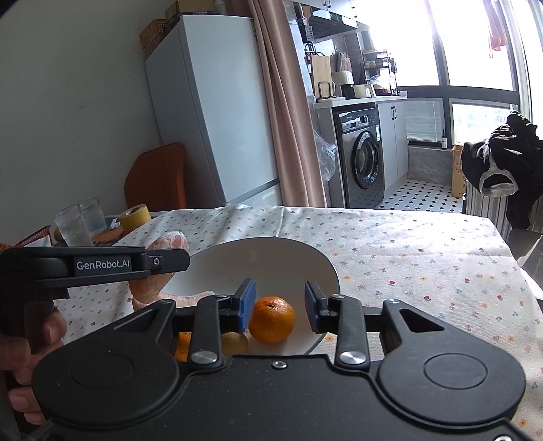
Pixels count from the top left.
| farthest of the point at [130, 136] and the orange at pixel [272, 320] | point at [130, 136] |
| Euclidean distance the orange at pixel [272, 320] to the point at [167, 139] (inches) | 51.7 |
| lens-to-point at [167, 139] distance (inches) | 48.5 |
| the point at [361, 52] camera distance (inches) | 85.3 |
